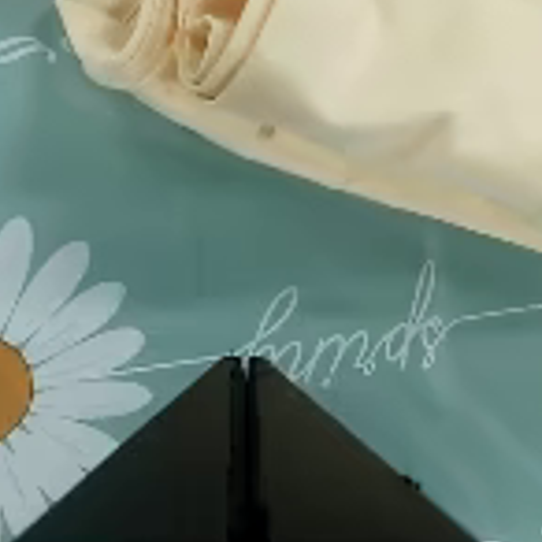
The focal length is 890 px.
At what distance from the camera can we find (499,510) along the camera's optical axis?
0.397 m

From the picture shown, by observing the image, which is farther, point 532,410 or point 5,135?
point 532,410

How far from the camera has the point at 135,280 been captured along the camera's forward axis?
1.041ft

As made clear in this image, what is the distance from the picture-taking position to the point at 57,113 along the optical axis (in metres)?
0.302

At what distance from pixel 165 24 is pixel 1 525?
0.578 feet

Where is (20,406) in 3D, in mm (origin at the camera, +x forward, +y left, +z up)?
(302, 85, -46)

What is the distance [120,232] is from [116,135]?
1.34 inches

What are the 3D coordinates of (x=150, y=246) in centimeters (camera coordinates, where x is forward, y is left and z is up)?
(31.9, 4.3, 0.9)

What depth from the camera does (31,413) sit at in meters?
0.304

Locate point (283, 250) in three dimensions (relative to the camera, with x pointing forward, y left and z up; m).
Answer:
(0.342, -0.005, 0.008)

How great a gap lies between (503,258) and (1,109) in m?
0.217

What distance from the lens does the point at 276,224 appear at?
0.340 meters

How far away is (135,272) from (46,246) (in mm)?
33

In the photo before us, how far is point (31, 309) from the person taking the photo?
30.2 centimetres

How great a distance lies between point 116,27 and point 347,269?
0.421ft

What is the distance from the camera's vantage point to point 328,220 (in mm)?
350

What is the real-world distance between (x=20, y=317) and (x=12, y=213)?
0.115 ft

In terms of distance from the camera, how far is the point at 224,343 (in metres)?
0.334

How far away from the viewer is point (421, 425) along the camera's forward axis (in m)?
0.375
